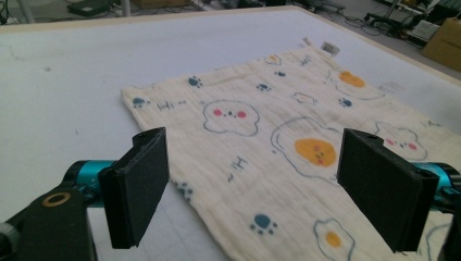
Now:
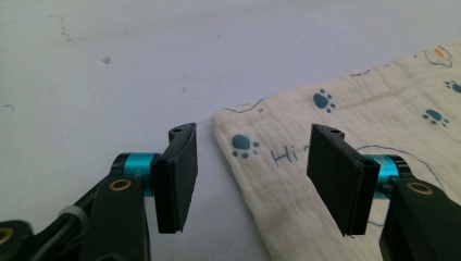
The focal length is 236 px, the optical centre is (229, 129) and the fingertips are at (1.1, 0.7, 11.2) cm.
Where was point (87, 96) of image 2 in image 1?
[33, 88]
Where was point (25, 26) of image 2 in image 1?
out of view
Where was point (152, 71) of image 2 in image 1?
[82, 73]
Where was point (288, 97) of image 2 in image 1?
[172, 80]
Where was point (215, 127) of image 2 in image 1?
[123, 95]
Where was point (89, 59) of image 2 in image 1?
[34, 69]
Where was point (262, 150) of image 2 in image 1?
[151, 104]
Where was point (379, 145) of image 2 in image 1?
[226, 99]
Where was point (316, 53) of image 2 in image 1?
[194, 59]
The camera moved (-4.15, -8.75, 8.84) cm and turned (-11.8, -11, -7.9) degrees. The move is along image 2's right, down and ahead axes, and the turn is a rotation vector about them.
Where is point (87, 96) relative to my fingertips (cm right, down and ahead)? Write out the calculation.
In image 1: (33, 88)
Lens distortion: small
With the camera's turn undone = (33, 88) rotated by (11.8, 11, 7.9) degrees = (100, 21)
Shift in y = 21 − 96 = -75 px
Pixels from centre = 21 − 129 = -108 px
Depth = (focal length × move down − pixels from centre × move ahead) / shift = (236 × (-8.75) − (-108) × 8.84) / (-75) = (-2065 − (-954.72)) / (-75) = -1110.28 / (-75) = 14.8 cm
Right of the camera = (x − centre x) × depth / focal length = (87 − 229) × 14.8 / 236 = -8.9 cm
Down from the camera = (y − centre y) × depth / focal length = (96 − 129) × 14.8 / 236 = -2.1 cm
Offset = (right, down, depth) − fingertips = (-8.9, -2.1, 14.8) − (1.1, 0.7, 11.2) = (-10.0, -2.8, 3.6) cm
If I closed now, would that point be between the fingertips? no
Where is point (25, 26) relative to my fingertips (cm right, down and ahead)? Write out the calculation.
In image 1: out of view, so can't triangulate
Depth ≈ 17.0 cm
Right of the camera = (x − centre x) × depth / focal length = (25 − 229) × 17.0 / 236 = -14.7 cm
Down from the camera = (y − centre y) × depth / focal length = (26 − 129) × 17.0 / 236 = -7.4 cm
Offset = (right, down, depth) − fingertips = (-14.7, -7.4, 17.0) − (1.1, 0.7, 11.2) = (-15.8, -8.1, 5.8) cm
If I closed now, would that point be between the fingertips? no
